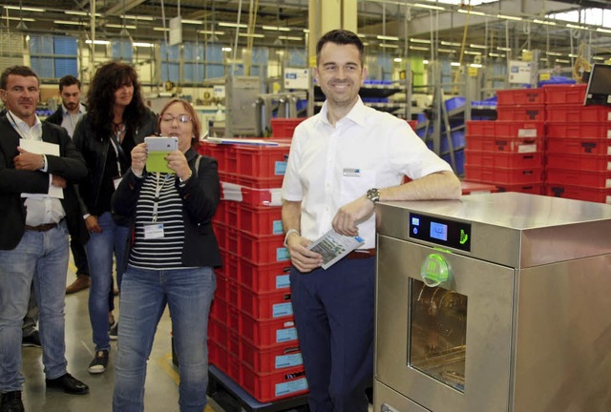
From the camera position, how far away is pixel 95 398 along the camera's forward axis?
377 centimetres

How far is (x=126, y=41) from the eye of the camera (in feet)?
59.0

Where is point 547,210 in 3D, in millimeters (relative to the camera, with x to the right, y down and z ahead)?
(645, 11, 1646)

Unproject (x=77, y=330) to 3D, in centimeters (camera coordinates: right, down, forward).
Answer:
(-186, 102, 505)

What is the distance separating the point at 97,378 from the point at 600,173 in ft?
15.8

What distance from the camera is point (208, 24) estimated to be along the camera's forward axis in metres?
18.6

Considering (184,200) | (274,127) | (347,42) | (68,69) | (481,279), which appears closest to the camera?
(481,279)

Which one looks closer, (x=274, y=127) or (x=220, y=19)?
(x=274, y=127)

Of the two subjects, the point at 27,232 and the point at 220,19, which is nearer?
the point at 27,232

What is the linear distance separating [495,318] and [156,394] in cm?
297

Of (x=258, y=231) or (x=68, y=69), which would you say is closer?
(x=258, y=231)

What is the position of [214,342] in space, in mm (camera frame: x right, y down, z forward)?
(-557, 837, 3773)

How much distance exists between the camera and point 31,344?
4.67m

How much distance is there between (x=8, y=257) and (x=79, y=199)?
0.59 meters

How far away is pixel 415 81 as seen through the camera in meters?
21.6

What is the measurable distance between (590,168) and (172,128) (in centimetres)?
466

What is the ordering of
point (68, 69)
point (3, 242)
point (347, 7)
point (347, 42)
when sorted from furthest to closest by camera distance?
point (68, 69) → point (347, 7) → point (3, 242) → point (347, 42)

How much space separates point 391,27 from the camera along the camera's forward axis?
1992 centimetres

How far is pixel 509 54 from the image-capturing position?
1446 centimetres

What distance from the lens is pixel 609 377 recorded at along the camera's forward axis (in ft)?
5.25

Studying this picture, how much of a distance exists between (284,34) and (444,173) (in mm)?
19639

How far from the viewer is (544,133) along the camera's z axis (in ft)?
20.9

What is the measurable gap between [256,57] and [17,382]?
1628cm
